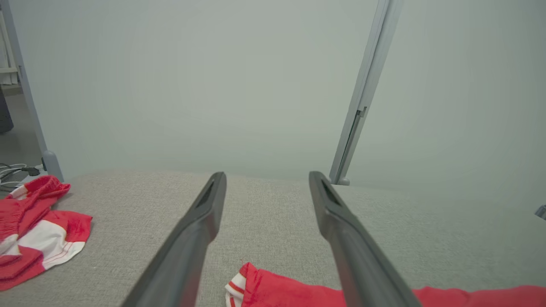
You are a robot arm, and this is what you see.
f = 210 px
the camera and point column 346, row 146 less than 52 cm apart?
Answer:
No.
Given point column 326, row 255 and point column 121, row 40, return the one farther from the camera.
Answer:
Point column 121, row 40.
Which would the camera see as farther away: point column 288, row 120 or point column 114, row 264?
Answer:
Point column 288, row 120.
Estimate the true distance between point column 147, row 210 and point column 326, row 255.
Answer:
25.7 cm.
